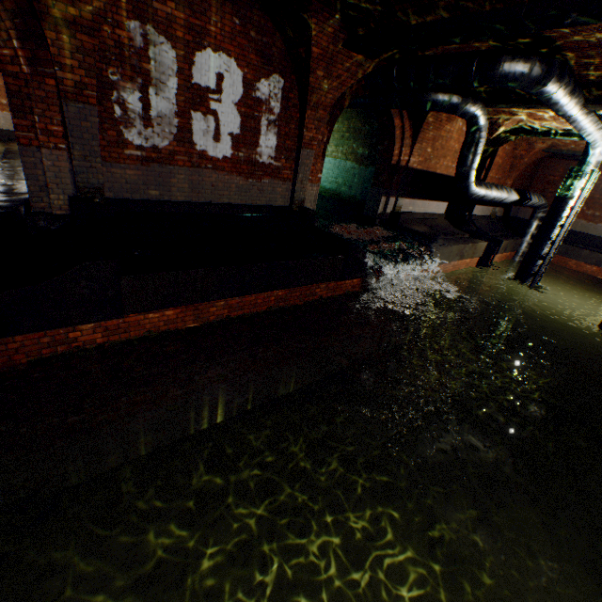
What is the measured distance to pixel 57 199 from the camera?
5457mm

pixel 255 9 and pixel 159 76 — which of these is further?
pixel 255 9

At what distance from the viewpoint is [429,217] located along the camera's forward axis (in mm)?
13703

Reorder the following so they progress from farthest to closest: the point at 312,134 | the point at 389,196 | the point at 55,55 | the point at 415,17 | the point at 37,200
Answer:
the point at 389,196 > the point at 312,134 > the point at 37,200 > the point at 415,17 > the point at 55,55

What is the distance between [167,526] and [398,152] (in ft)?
40.7

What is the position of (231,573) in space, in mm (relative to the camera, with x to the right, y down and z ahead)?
(-1321, 5202, 5750)

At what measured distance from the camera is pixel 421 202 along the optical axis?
42.5ft

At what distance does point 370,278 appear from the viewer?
9.01 m

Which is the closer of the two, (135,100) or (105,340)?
(105,340)

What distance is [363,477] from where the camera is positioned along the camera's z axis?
7973 millimetres

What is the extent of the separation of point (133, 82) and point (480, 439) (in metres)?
13.2

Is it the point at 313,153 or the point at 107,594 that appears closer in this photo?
the point at 107,594

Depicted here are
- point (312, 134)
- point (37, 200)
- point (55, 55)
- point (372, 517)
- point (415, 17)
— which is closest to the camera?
point (55, 55)

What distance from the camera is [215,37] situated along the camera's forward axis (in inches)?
233

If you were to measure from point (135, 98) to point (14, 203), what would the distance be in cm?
424

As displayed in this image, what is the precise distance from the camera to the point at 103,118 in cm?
543

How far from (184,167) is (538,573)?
12000mm

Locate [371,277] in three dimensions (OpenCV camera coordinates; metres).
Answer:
(2.10, -0.69, 9.02)

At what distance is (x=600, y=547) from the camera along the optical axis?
737cm

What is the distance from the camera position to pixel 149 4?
16.9 ft

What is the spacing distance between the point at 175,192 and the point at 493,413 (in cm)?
1243

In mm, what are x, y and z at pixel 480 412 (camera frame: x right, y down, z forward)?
(6469, 4024, 10867)

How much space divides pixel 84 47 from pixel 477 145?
9.44m
